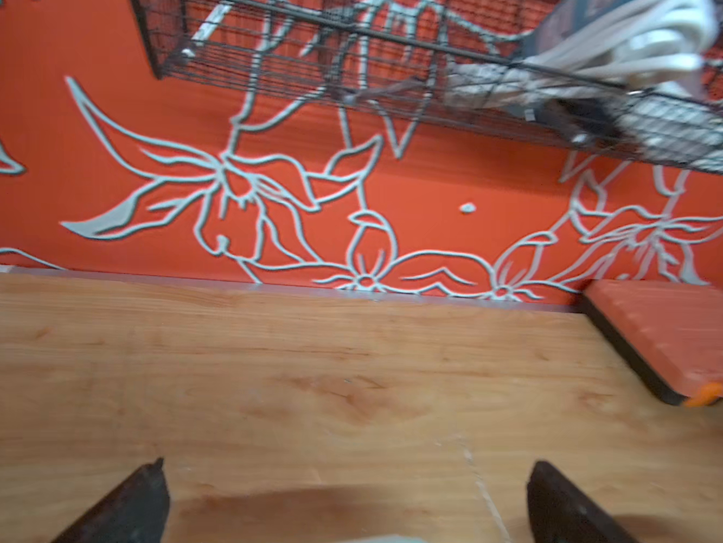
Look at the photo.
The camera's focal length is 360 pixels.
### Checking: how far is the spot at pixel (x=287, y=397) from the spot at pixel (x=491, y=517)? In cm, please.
Approx. 21.9 cm

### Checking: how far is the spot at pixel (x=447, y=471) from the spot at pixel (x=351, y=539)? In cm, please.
Approx. 11.5 cm

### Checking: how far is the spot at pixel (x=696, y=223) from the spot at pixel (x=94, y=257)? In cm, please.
Approx. 87.3 cm

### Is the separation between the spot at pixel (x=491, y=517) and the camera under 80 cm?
Yes

